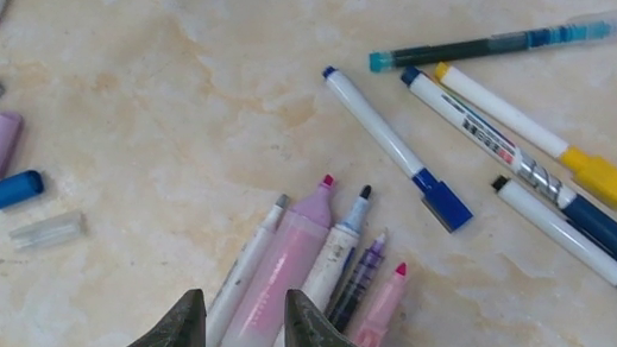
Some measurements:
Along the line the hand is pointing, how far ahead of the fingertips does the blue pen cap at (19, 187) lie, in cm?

Close to 12.0 cm.

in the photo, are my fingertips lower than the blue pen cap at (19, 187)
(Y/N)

Y.

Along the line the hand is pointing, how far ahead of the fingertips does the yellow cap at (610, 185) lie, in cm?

Close to 8.5 cm.

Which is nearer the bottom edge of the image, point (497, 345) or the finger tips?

Point (497, 345) is nearer the bottom of the image than the finger tips.

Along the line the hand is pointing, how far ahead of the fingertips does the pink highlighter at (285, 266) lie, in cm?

Close to 7.0 cm.

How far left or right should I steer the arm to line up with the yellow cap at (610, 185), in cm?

Looks like 16.5 cm to the right.

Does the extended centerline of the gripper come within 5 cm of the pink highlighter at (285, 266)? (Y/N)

N

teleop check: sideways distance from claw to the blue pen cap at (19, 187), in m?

That's 0.128 m to the left.

